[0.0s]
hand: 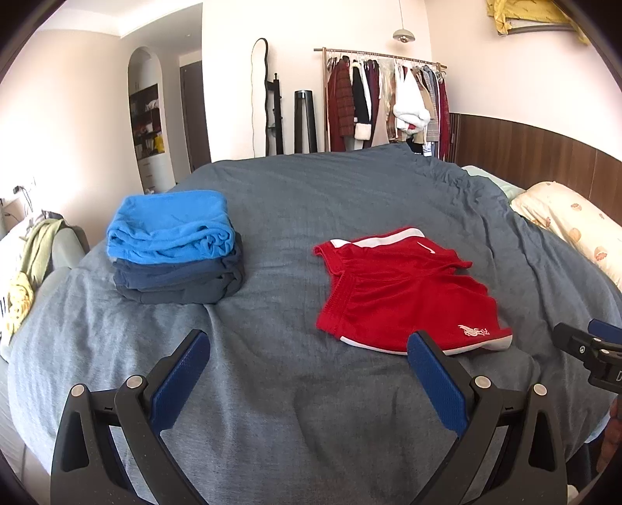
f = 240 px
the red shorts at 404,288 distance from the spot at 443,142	167.6 cm
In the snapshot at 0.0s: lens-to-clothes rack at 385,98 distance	129.3 cm
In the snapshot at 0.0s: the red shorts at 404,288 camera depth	36.0 cm
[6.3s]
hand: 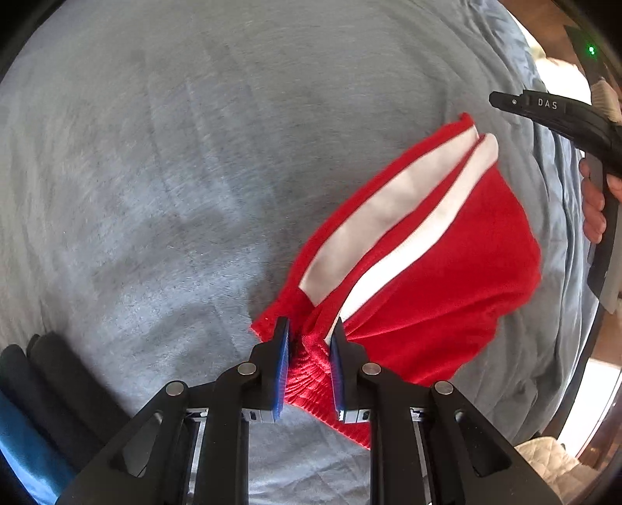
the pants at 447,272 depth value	14.9 cm
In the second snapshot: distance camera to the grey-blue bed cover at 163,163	11.9 cm
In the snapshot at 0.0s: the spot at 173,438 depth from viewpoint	14.1 cm
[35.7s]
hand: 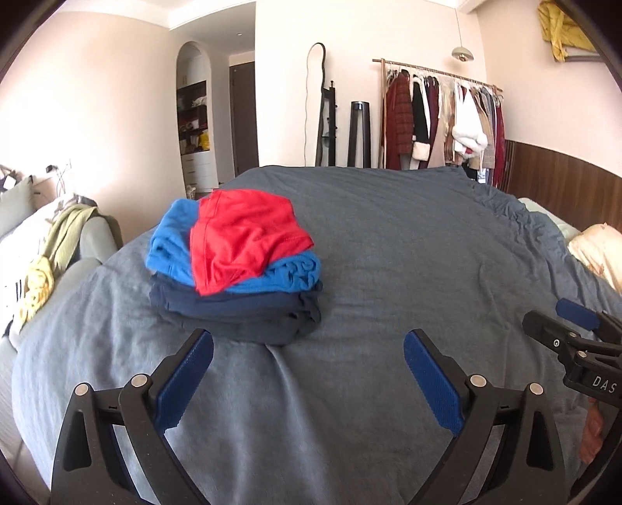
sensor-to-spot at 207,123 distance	270.2 cm
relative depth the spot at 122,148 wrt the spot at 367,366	109.9 cm
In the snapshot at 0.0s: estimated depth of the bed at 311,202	71.4 cm
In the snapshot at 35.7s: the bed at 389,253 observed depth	51.2 cm
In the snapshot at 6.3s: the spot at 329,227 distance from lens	13.2 cm
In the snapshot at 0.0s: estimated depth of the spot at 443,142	142.6 cm
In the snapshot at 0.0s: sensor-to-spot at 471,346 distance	23.8 cm
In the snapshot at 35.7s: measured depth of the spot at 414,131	125.2 cm
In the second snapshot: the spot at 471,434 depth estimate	4.5 cm
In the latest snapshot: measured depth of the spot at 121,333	28.4 cm
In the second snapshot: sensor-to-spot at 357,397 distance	6.7 cm
